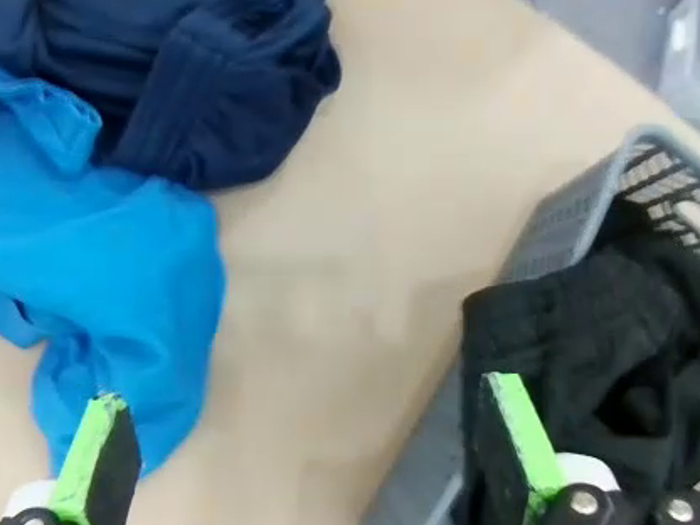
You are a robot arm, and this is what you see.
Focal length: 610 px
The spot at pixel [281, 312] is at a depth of 39 cm.
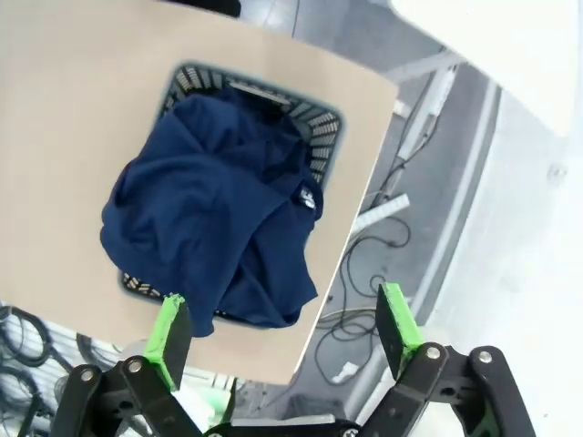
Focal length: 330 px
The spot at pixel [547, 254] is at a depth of 105 cm.
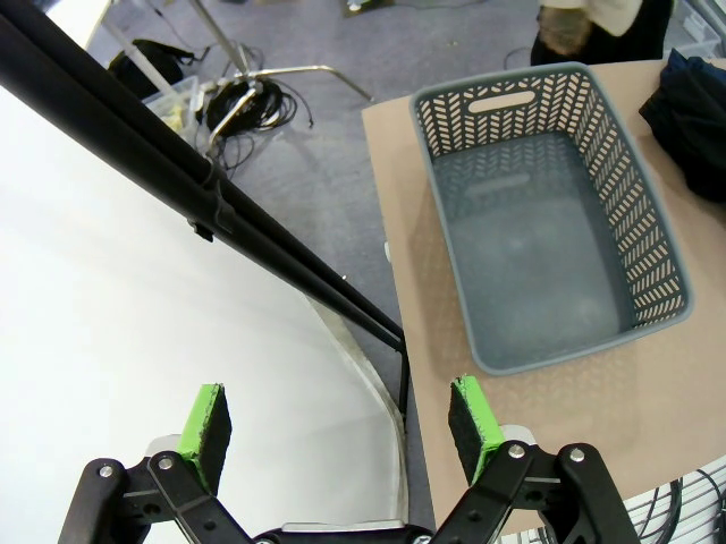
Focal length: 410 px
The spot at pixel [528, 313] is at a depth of 44 cm.
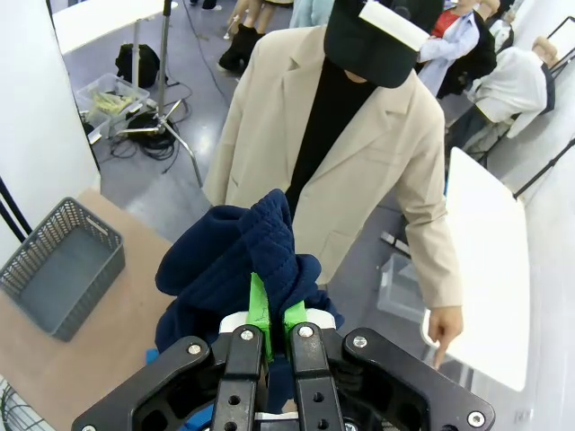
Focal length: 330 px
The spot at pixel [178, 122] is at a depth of 236 cm.
